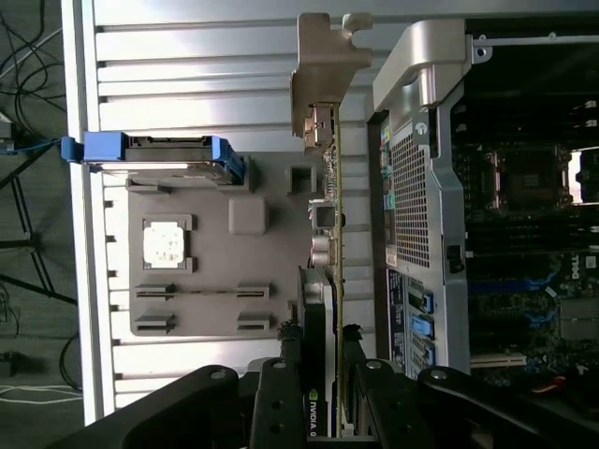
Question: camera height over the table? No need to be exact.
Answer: 41 cm

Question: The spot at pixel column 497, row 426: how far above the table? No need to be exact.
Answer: 33 cm

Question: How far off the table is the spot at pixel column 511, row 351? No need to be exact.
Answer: 0 cm

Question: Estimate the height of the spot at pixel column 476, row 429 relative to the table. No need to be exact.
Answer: 32 cm

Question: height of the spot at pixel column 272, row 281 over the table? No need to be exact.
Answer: 0 cm

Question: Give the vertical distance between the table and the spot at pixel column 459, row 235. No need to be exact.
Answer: 16 cm

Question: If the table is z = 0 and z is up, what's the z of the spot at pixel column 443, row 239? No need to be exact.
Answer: 16 cm

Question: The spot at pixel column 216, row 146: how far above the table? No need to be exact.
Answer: 16 cm

